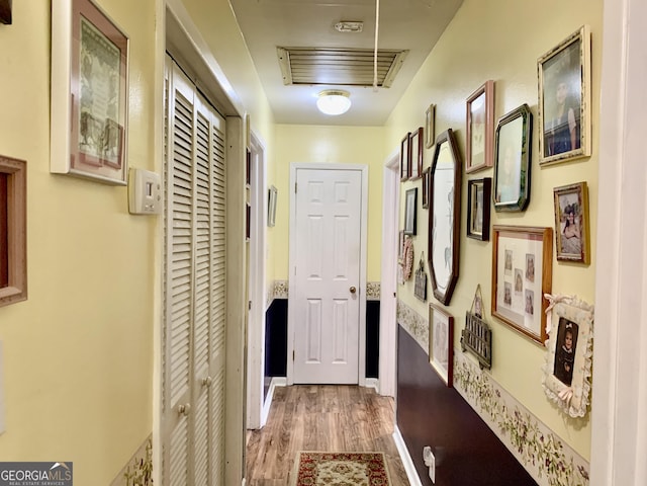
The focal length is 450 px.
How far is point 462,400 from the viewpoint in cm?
176

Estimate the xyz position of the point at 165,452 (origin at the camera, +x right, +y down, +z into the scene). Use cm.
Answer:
(-47, 62, 131)

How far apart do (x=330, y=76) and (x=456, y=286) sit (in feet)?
5.19

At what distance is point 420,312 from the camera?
2.52 metres

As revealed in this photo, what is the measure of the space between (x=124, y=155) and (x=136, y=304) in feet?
1.09

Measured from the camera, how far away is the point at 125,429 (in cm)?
94

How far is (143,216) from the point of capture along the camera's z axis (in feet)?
3.37

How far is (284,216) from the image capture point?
13.2ft

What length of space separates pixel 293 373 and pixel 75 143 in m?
3.63

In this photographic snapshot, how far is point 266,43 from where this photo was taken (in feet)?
7.51

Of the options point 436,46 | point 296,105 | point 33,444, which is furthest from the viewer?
point 296,105

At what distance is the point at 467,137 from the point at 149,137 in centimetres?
119

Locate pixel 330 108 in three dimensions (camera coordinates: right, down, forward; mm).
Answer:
(45, -918, 3051)

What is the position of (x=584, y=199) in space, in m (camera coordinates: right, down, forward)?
(0.56, -0.09, 0.96)

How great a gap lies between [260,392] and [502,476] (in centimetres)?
207

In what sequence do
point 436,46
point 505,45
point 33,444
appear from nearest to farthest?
1. point 33,444
2. point 505,45
3. point 436,46

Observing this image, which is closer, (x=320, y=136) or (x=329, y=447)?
(x=329, y=447)

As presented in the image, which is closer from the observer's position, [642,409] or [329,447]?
[642,409]

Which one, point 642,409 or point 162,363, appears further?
point 162,363

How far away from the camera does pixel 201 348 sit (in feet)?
5.72

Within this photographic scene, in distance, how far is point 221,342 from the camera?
2113 mm

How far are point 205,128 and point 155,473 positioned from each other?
1.21 metres

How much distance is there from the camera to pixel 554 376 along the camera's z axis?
105cm
